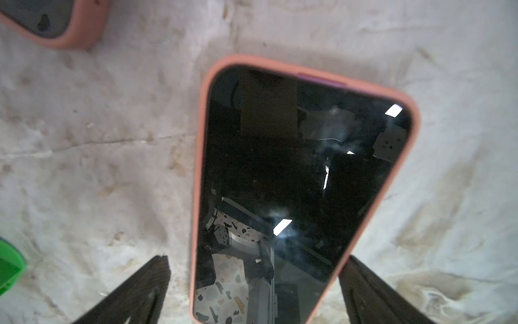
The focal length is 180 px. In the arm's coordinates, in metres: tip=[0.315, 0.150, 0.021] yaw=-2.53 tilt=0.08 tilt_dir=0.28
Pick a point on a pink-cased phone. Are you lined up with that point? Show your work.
Pink-cased phone: at (337, 81)
Where the gripper would land: (256, 264)
Offset right in the picture ≈ 0.026 m
Offset up in the picture ≈ 0.083 m
Picture right, in the arm's axes = (cos(yaw), sin(yaw)) = (cos(-2.53), sin(-2.53)) = (-0.819, -0.574)
Picture up, in the arm's axes = (-sin(yaw), cos(yaw)) = (0.574, -0.819)
Move = offset right × picture right + offset up × picture up = 0.026 × (-0.819, -0.574) + 0.083 × (0.574, -0.819) = (0.026, -0.083) m
Target = tip + move = (0.315, 0.150) + (0.026, -0.083) = (0.341, 0.067) m
Distance to move = √(0.026² + (-0.083)²) = 0.087 m
Lined up (within 0.02 m)? 0.087 ≥ 0.02, so no
